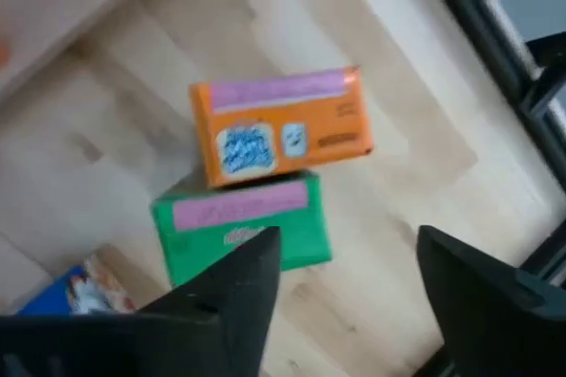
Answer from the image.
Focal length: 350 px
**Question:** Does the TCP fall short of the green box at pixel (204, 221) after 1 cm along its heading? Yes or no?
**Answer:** Yes

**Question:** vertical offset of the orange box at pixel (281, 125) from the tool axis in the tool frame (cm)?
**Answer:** Up by 2.9 cm

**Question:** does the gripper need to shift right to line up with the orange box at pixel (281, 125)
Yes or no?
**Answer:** No

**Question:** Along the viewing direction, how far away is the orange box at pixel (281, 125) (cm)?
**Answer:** 14.4 cm

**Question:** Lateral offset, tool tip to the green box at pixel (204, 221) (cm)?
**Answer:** Left by 6.1 cm

